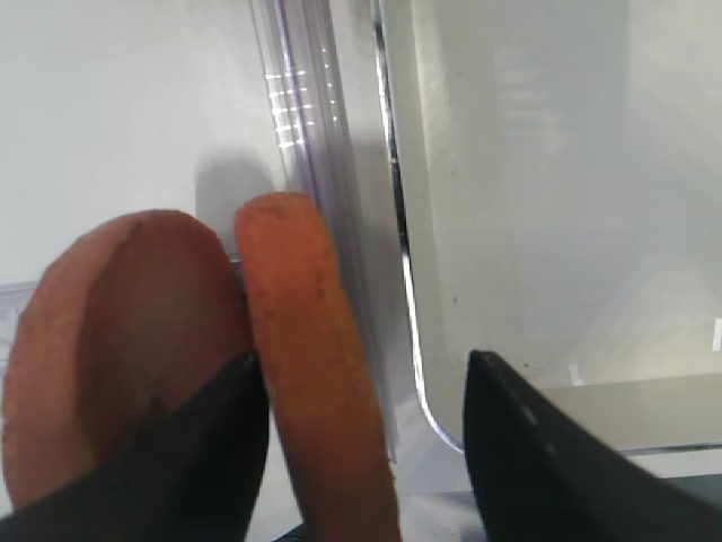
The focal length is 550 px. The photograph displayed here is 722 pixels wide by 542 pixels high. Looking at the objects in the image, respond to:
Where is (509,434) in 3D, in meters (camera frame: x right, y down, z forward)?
(0.024, 0.030, 0.090)

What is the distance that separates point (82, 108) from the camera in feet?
0.554

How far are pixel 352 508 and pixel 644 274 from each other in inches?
4.98

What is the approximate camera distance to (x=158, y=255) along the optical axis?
127 millimetres

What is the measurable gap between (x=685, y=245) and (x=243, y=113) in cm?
14.1

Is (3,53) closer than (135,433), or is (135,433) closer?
(135,433)

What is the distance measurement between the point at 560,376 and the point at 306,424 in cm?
12.7

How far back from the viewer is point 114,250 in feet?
0.370

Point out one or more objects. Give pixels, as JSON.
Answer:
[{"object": "clear rack", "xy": [309, 171]}]

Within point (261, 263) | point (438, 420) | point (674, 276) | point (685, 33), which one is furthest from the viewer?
point (438, 420)

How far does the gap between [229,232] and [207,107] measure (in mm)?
39

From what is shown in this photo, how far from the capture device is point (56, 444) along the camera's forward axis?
0.304 feet

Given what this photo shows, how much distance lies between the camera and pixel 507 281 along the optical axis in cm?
18.0

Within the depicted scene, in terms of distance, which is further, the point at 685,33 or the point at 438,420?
the point at 438,420

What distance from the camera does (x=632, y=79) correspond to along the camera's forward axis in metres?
0.156

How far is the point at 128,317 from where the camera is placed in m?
0.111

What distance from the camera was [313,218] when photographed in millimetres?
112

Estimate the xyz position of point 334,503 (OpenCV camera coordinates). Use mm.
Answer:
(-5, 44, 94)
